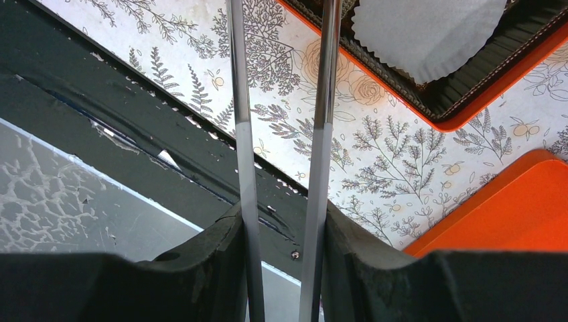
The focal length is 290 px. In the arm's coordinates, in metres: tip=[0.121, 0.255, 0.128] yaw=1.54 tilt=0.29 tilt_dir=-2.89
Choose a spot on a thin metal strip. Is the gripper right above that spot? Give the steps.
Thin metal strip: at (314, 272)
Spot straight below the gripper: (298, 105)
Offset right in the image ≈ 0.015 m
Offset up in the image ≈ 0.008 m, after correcting for the viewing angle (in raw pixels, the point is below the landing spot)
Image right, in the arm's axes = (cos(yaw), sin(yaw)) = (cos(1.54), sin(1.54)) = (0.031, 1.000)
Image up, in the arm's axes = (-sin(yaw), cos(yaw)) = (-1.000, 0.031)
Move = offset right × image right + offset up × image up = 0.015 × (0.031, 1.000) + 0.008 × (-1.000, 0.031) = (-0.008, 0.015) m
New position = tip + move = (0.121, 0.255) + (-0.008, 0.015) = (0.113, 0.270) m
Length of the move = √((-0.008)² + 0.015²) = 0.017 m
Lined up (within 0.02 m)? 0.017 < 0.02, so yes
